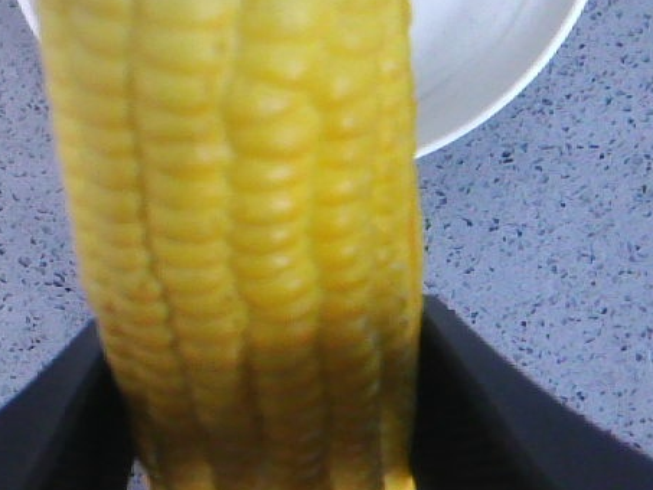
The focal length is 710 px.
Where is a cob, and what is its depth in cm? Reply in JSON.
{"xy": [242, 172], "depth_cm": 7.6}
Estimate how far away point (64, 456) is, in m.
0.079
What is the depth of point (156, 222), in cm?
7.9
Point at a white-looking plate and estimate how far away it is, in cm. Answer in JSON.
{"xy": [536, 26], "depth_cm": 22.7}
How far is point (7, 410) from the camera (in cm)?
8.5
